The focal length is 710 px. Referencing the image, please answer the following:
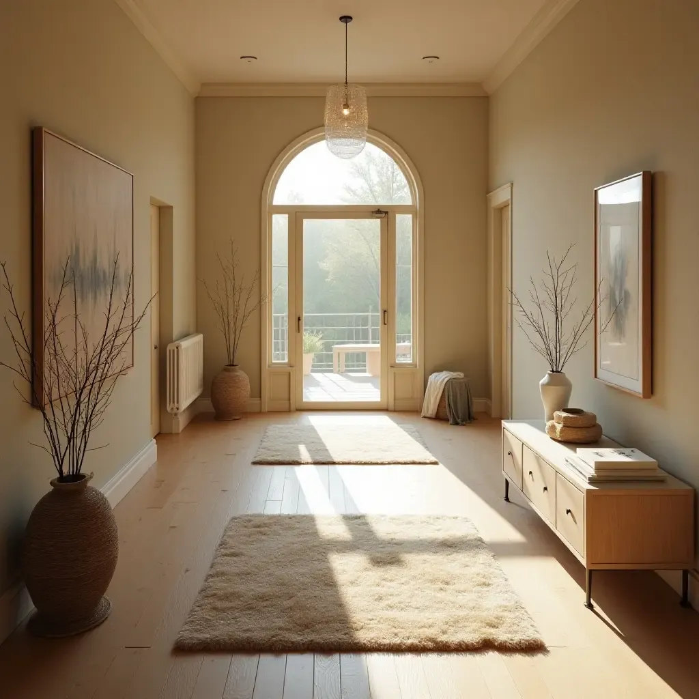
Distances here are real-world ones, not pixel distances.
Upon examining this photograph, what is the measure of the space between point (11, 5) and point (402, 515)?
3143 millimetres

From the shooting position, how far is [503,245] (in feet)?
23.2

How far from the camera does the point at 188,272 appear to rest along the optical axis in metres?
6.95

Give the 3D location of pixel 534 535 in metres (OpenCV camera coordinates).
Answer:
(0.99, 0.99, 3.79)

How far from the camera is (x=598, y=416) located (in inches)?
162

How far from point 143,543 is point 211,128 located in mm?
4840

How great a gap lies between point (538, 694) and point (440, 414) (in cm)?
476

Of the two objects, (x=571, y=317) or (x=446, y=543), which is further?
(x=571, y=317)

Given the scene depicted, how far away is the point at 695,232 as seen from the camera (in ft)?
9.90

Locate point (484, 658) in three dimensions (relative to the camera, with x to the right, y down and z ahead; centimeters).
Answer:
(48, 111, 255)

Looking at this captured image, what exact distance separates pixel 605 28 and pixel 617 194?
104 cm

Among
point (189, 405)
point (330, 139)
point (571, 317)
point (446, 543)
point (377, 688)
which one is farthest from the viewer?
point (189, 405)

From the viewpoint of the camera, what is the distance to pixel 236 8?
5.09 metres

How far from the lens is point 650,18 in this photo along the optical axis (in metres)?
3.42

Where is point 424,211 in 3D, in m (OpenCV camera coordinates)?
(0.77, -1.42, 7.33)

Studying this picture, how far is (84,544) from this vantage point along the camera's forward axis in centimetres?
272

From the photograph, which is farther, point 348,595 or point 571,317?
point 571,317

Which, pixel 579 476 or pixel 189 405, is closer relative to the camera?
pixel 579 476

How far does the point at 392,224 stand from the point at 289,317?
1461mm

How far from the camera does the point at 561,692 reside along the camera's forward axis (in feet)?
7.68

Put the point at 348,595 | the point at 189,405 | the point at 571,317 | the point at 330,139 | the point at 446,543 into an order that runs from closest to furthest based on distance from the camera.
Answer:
the point at 348,595, the point at 446,543, the point at 571,317, the point at 330,139, the point at 189,405

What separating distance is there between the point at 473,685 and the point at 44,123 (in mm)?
2986

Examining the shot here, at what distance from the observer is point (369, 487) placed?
4688mm
